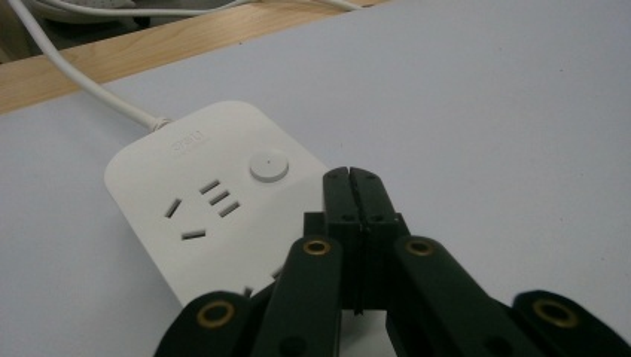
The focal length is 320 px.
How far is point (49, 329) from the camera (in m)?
0.12
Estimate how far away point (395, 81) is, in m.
0.21
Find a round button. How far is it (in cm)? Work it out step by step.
Pixel: (268, 161)
Edges: (250, 166), (287, 166)
Span in the image = 287 - 250 = 37 px
Physical span: about 1.4 cm
Distance = focal length * physical span / span in the image = 320 * 1.4 / 37 = 12.1 cm
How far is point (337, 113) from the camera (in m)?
0.19
